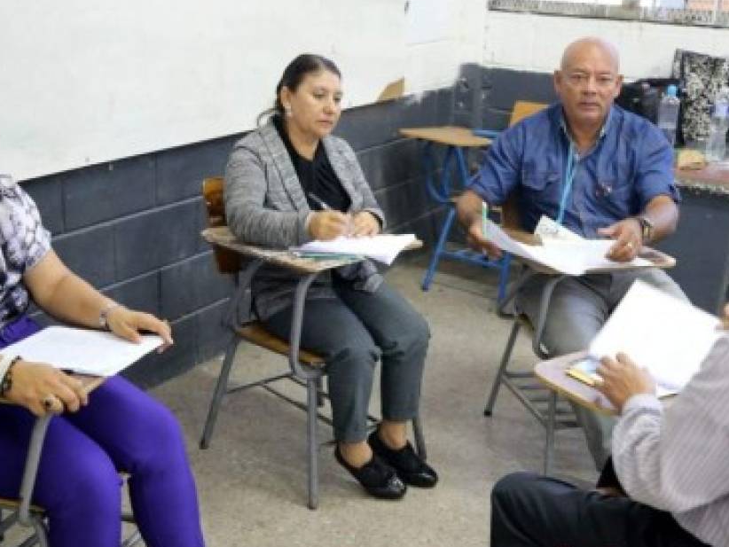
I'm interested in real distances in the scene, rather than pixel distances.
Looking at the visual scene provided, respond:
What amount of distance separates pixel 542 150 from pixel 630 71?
1741mm

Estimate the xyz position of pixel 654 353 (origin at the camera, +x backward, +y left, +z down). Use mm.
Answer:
(-1757, -545, 150)

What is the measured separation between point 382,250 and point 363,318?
0.30 meters

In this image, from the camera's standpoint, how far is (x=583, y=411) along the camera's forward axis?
7.77 ft

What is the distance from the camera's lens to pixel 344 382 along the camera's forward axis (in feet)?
7.99

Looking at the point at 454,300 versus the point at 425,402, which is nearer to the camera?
the point at 425,402

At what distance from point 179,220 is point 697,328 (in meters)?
1.78

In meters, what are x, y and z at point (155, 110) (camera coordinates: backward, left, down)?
(-2.81, 0.62, -0.48)

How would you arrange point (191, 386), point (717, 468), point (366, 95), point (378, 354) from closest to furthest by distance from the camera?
point (717, 468) → point (378, 354) → point (191, 386) → point (366, 95)

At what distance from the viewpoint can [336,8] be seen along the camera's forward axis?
360 centimetres

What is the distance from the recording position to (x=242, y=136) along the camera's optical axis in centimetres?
323

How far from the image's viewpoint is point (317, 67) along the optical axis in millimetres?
2541

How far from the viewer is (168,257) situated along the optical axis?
3056 millimetres

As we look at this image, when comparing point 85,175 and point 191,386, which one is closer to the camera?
point 85,175

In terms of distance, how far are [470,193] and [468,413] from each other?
75 cm

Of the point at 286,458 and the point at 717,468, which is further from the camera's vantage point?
the point at 286,458

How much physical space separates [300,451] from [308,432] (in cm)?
13

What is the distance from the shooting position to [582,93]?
8.91ft

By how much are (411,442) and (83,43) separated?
1.48 m

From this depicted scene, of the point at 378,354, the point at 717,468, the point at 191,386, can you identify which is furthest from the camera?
the point at 191,386

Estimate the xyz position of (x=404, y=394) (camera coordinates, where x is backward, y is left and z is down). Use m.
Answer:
(-2.56, -0.11, 0.33)

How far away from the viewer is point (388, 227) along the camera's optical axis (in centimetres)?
444

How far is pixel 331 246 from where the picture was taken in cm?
238
